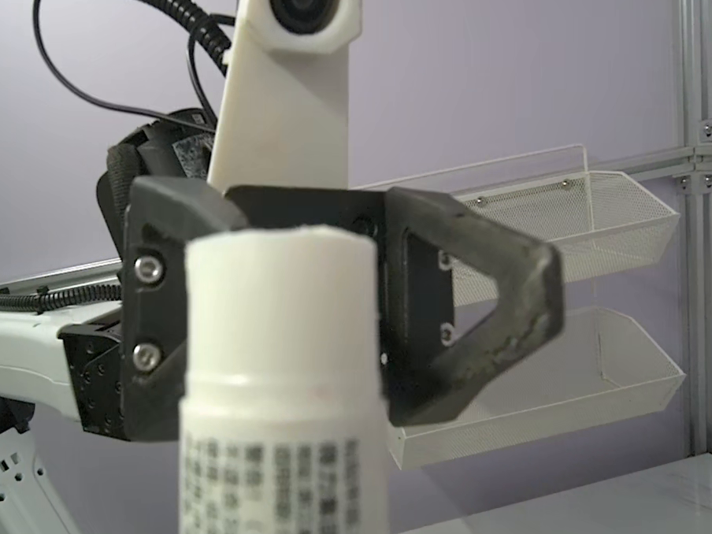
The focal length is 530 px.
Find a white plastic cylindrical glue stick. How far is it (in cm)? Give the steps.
Pixel: (285, 413)
Endpoints: (180, 493), (386, 493)
Size in pixels = 386 − 180 = 206 px
Physical size ≈ 2.3 cm
Depth = focal length × physical size / size in pixels = 530 × 2.3 / 206 = 5.9 cm
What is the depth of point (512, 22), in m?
0.67
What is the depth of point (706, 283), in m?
0.74
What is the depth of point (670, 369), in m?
0.61
